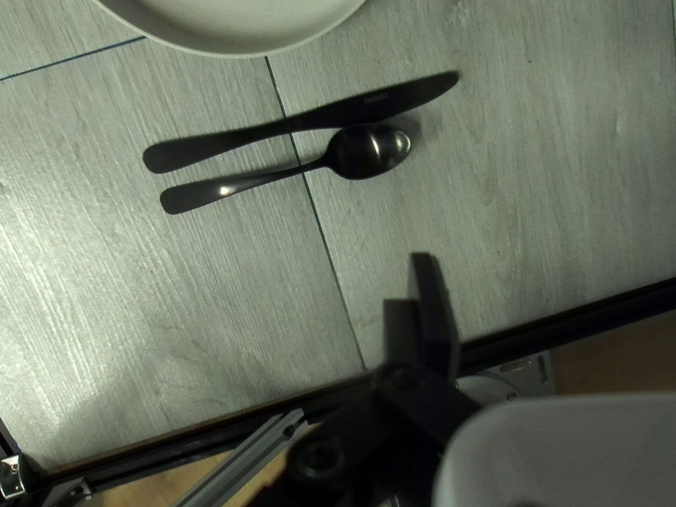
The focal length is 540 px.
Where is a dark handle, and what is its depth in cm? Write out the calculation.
Location: (170, 155)
Opposite edges: (144, 162), (287, 122)
Size in the image = sqrt((287 - 144)^2 + (162 - 122)^2) = 148 px
Actual size ≈ 11.0 cm
Depth = focal length * actual size / size in the image = 540 * 11.0 / 148 = 40.1 cm
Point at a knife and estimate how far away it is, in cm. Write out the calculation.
Location: (377, 105)
Opposite edges: (144, 162), (451, 87)
Size in the image = sqrt((451 - 144)^2 + (162 - 87)^2) = 316 px
Actual size ≈ 23.6 cm
Depth = focal length * actual size / size in the image = 540 * 23.6 / 316 = 40.3 cm
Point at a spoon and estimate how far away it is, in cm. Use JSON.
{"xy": [366, 151], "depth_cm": 40.1}
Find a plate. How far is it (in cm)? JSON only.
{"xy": [207, 27], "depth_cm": 37.2}
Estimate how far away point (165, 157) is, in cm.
40.5
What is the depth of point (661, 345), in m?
0.510
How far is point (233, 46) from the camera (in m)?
0.366
